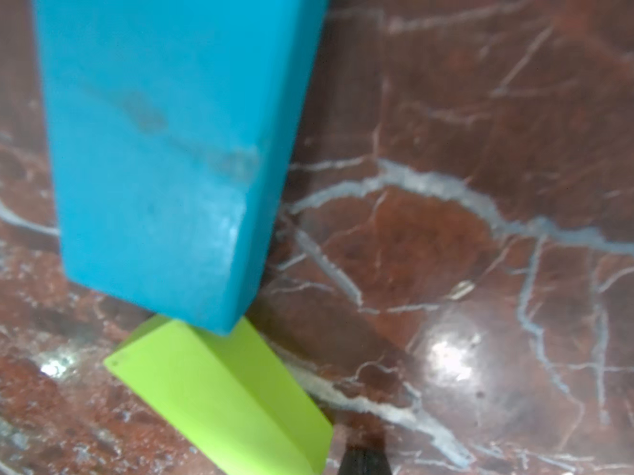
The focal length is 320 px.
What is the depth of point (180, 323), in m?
0.060
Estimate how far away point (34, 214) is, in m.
0.066
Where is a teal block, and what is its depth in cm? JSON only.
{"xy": [167, 148], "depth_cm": 4.3}
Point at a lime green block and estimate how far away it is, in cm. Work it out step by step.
Pixel: (216, 406)
Opposite edges: (190, 441), (272, 350)
Size in pixels = √((272 - 190)² + (441 - 350)²) = 122 px
Physical size ≈ 2.8 cm
Distance from the camera = focal length · physical size / size in pixels = 320 · 2.8 / 122 = 7.3 cm
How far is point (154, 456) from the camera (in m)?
0.104
